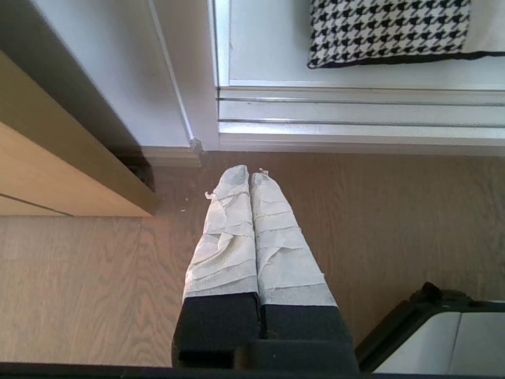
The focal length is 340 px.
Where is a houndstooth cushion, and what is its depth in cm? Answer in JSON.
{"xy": [368, 30], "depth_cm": 55.6}
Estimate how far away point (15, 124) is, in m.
0.236
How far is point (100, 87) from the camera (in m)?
0.407
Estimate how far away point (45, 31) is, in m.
0.307
